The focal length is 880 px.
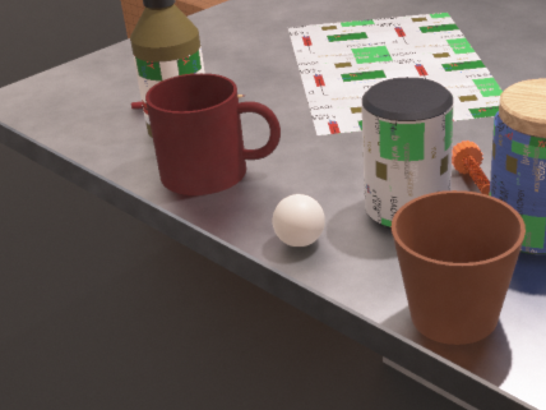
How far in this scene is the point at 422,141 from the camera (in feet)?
2.229

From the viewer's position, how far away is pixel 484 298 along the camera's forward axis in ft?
1.893

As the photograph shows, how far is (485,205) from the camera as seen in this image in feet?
2.034

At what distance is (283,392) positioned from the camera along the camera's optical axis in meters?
1.867

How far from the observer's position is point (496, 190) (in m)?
0.679

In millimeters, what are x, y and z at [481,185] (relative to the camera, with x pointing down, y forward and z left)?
(-17, 747, -180)

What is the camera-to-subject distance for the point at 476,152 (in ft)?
2.581

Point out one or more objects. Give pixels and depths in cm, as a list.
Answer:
- mug (203,136): 77.4 cm
- can (405,143): 68.0 cm
- ball (299,220): 69.6 cm

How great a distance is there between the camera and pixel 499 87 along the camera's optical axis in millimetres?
942

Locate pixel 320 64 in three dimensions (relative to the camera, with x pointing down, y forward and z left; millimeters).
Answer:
(-164, 1028, -56)

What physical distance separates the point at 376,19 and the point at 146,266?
131.6 centimetres

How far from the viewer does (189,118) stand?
30.04 inches
